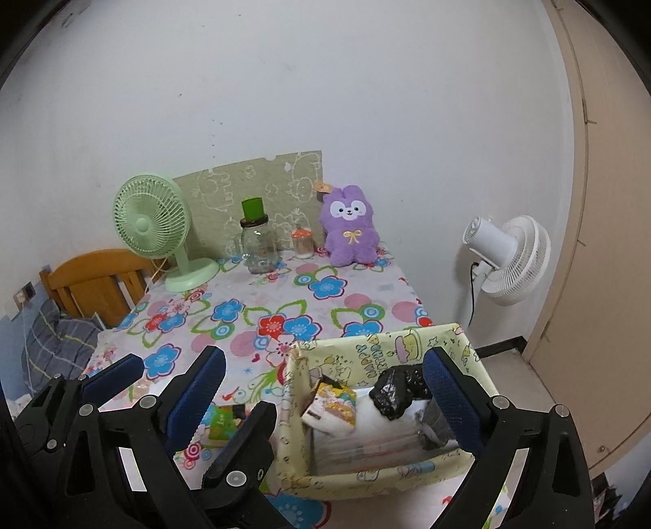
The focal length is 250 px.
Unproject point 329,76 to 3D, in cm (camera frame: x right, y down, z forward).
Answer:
(1.6, -54.0, 50.7)

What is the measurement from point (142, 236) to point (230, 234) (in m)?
0.29

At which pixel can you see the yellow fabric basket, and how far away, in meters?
(379, 476), 0.131 meters

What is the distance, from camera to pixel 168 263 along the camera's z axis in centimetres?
74.8

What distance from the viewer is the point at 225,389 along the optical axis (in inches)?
12.76

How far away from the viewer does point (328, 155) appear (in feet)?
2.05

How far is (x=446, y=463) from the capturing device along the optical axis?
0.13 meters

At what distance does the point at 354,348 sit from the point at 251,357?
0.20m

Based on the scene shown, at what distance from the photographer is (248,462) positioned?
6.7 centimetres

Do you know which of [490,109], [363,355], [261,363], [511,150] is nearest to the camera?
[363,355]

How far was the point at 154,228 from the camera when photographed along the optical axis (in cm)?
46.4

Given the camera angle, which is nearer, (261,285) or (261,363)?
(261,363)

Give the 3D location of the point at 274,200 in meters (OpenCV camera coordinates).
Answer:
(-0.141, -0.223, 0.681)

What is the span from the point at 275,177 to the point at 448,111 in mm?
554

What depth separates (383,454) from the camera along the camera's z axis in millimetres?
189

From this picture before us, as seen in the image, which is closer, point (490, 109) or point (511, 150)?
point (490, 109)

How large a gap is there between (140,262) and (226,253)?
326mm

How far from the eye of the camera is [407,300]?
1.552 ft
